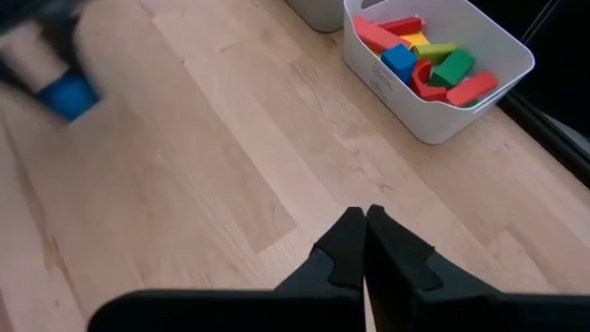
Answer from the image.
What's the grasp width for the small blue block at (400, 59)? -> Approximately 3.5 centimeters.
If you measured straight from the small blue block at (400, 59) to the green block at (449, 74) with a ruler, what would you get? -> Close to 7.8 centimeters.
